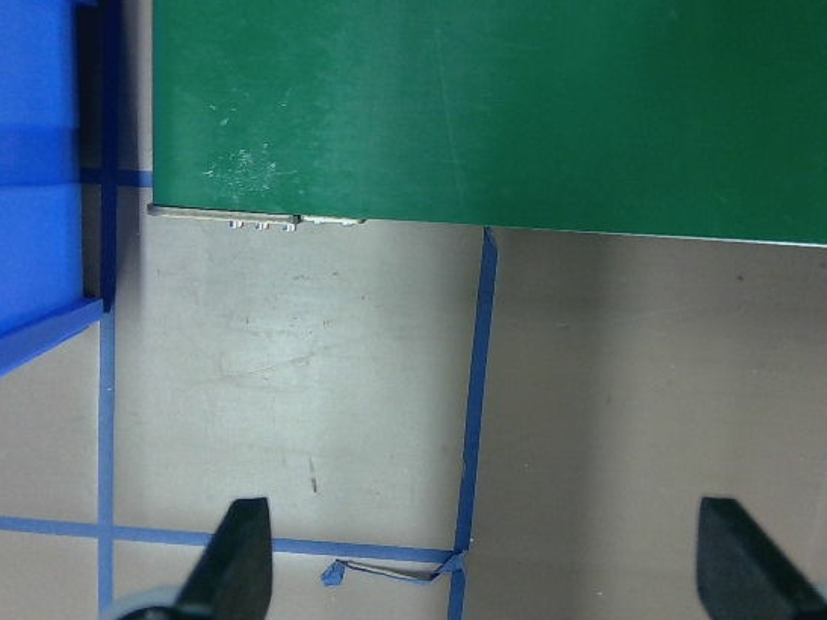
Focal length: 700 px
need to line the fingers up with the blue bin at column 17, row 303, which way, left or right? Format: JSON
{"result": "left"}
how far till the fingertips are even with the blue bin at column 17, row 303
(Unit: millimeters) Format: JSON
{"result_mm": 207}
